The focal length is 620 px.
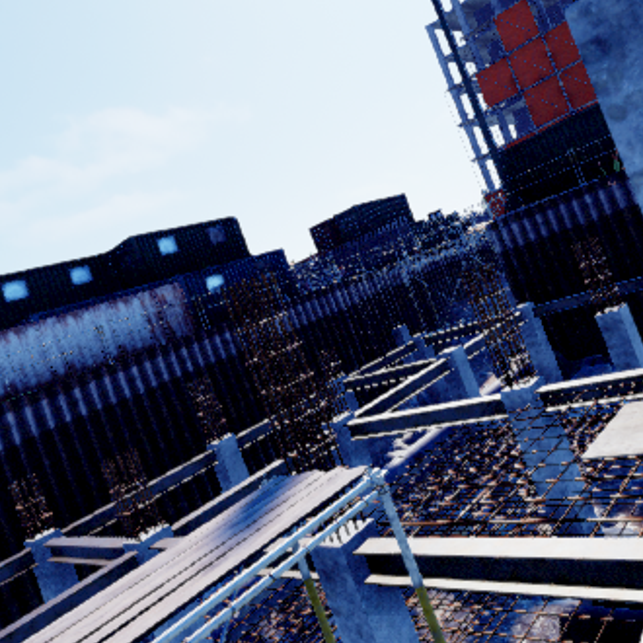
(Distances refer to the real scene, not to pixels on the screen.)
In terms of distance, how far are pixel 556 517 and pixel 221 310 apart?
751 inches

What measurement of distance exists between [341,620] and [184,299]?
20.3 m

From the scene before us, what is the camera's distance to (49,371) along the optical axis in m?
22.7

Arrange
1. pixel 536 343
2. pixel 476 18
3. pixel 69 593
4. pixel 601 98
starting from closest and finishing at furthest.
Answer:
pixel 601 98, pixel 69 593, pixel 536 343, pixel 476 18

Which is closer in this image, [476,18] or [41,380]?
[41,380]

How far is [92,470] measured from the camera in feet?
67.6

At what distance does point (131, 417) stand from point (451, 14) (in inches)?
2338

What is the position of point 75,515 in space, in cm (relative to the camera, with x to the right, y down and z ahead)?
(-727, 567, 2001)

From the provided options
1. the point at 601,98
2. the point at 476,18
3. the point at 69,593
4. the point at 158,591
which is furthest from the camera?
the point at 476,18

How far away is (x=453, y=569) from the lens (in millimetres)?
6671

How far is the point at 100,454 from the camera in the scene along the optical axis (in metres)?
20.7

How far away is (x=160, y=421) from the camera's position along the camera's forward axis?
2235 centimetres

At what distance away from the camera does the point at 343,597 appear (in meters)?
7.61

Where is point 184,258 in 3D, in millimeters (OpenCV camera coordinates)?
(-6413, -3156, 30079)

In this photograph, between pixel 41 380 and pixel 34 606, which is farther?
pixel 41 380

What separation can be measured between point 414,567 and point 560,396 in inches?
239

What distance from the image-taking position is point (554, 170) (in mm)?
23082

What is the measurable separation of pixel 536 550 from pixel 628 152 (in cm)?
370

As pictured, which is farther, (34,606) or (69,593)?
(34,606)

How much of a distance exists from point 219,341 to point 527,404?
15.4 meters

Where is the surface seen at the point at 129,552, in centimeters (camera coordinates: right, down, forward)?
(-320, 384, 1133)

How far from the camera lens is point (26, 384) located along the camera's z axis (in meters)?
22.1

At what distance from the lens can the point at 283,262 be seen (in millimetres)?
30734
